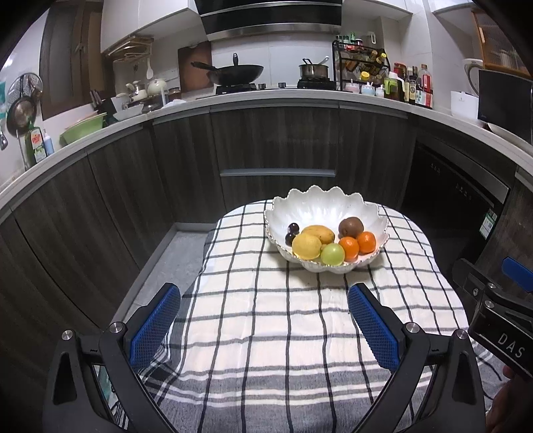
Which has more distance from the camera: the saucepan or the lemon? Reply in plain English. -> That would be the saucepan.
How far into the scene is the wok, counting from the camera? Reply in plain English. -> 850mm from the camera.
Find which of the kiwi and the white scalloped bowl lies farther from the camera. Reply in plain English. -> The white scalloped bowl is deeper.
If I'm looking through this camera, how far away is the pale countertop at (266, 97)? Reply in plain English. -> Roughly 754mm.
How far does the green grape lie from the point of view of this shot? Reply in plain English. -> I'd estimate 378mm.
